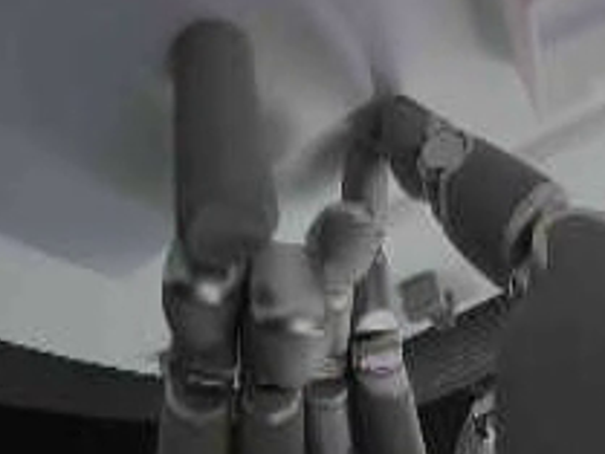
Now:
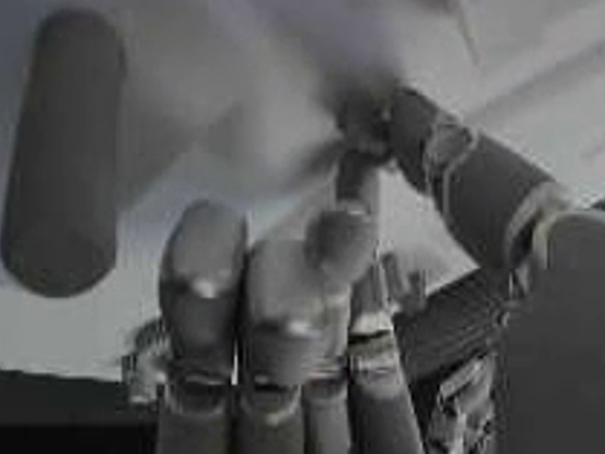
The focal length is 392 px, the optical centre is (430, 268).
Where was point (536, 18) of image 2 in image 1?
[587, 76]
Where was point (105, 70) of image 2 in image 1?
[250, 79]
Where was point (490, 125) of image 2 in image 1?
[534, 161]
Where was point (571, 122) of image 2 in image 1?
[602, 162]
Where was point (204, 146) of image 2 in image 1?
[289, 156]
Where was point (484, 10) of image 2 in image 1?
[544, 64]
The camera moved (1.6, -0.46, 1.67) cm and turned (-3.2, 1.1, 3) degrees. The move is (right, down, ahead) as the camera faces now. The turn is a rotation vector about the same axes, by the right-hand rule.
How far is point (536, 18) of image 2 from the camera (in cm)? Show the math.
Same point in image 1: (587, 76)
Lens distortion: too large to triangulate
Depth by eye ≈ 8.8 cm
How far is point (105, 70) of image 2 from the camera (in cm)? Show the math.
Same point in image 1: (250, 79)
Lens distortion: too large to triangulate
Depth by eye ≈ 4.7 cm
